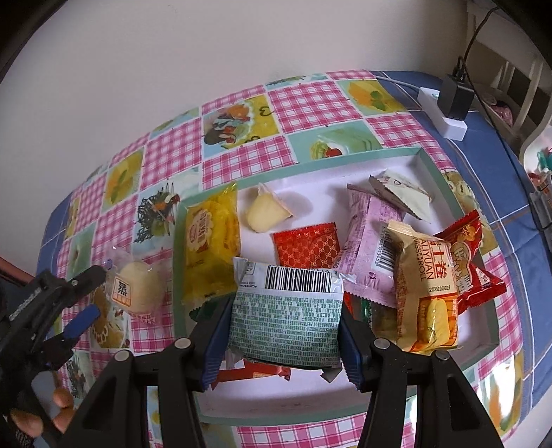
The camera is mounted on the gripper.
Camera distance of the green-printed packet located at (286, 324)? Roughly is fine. 0.09 meters
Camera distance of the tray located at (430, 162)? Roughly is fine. 0.19 meters
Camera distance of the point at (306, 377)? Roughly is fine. 0.15 meters
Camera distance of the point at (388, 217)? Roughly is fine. 0.16 meters
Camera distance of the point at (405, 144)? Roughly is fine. 0.24 meters
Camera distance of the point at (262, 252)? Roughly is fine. 0.21 meters
